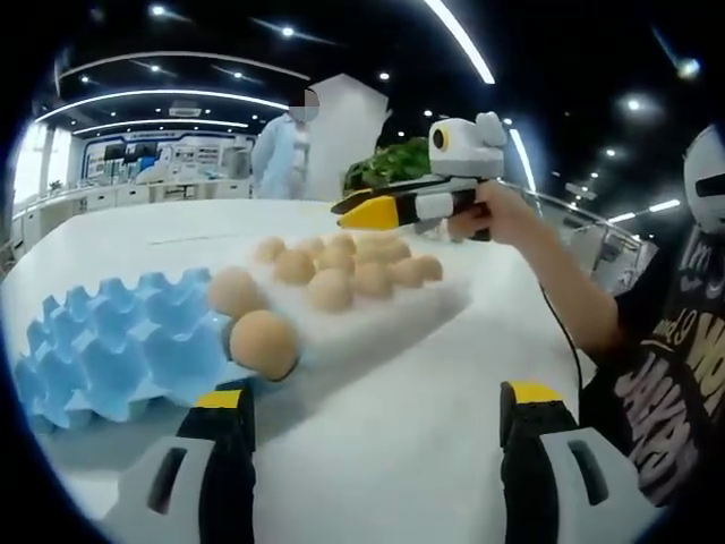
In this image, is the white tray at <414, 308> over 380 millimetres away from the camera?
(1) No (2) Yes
(1)
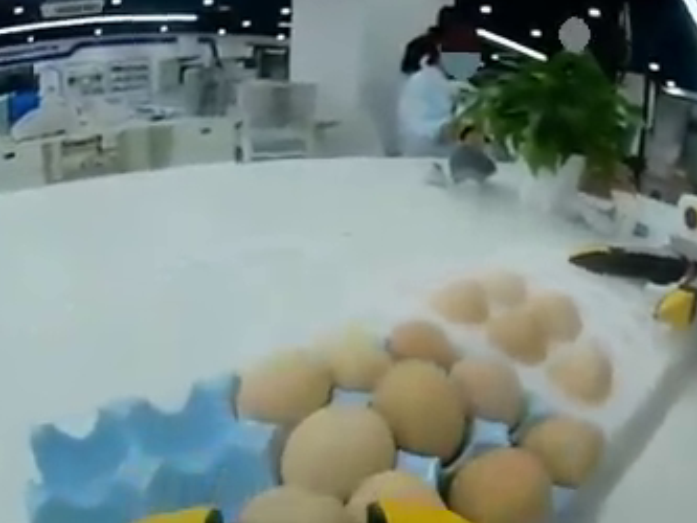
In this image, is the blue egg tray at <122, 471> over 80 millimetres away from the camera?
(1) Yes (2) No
(1)
